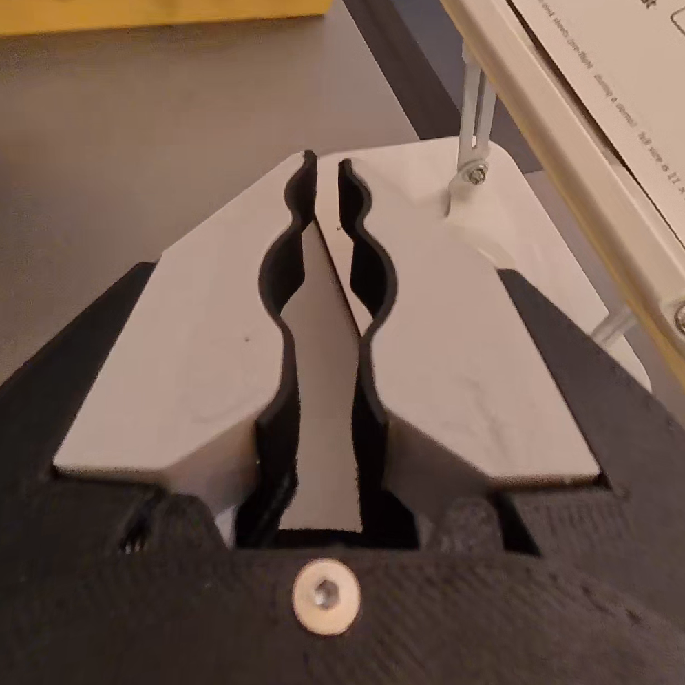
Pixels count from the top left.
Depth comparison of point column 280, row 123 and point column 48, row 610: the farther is point column 280, row 123.
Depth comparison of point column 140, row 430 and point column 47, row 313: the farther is point column 47, row 313.
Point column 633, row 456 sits 7.2 centimeters from the camera.
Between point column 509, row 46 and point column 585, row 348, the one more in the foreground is point column 585, row 348.
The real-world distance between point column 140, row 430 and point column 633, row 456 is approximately 6.0 centimeters.
